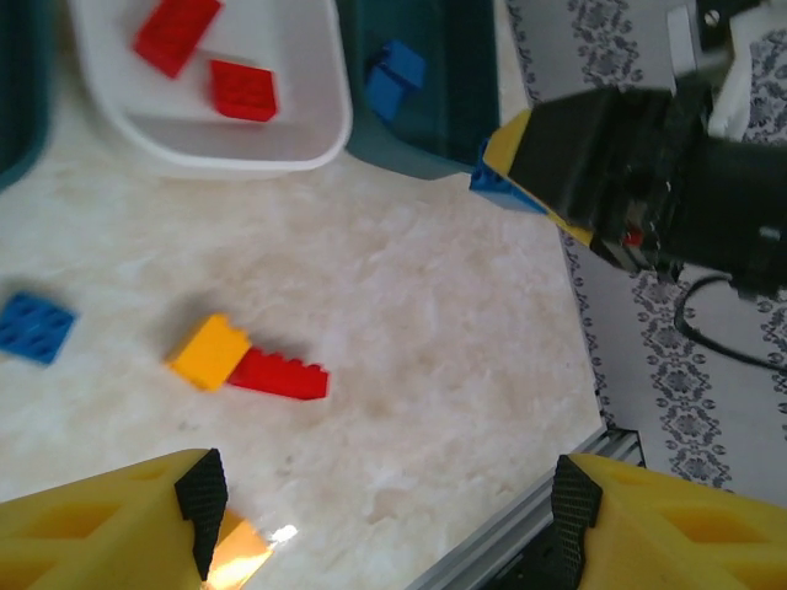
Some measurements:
1. In the direction the gripper is pointing, would moving 20 cm take the fingertips beyond the red lego located at (244, 91)? Answer in JSON.
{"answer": false}
2. Seen in this image, does the gripper lie right or left of the orange lego located at (209, 355)? Answer in JSON.
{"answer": "right"}
3. In the displayed image, does the red lego located at (244, 91) lie down or up relative to the orange lego located at (209, 355)? Answer in JSON.
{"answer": "up"}
4. Along the image's horizontal axis, which side of the red lego located at (244, 91) do the jaws fall on? Answer in JSON.
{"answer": "right"}
